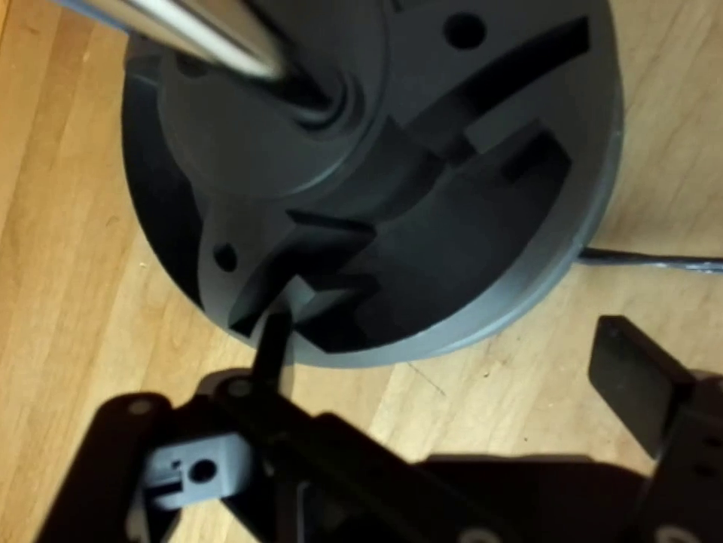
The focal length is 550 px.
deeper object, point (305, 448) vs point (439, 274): Point (439, 274).
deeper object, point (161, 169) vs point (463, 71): Point (161, 169).
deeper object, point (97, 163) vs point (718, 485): Point (97, 163).
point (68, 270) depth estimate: 281 millimetres.
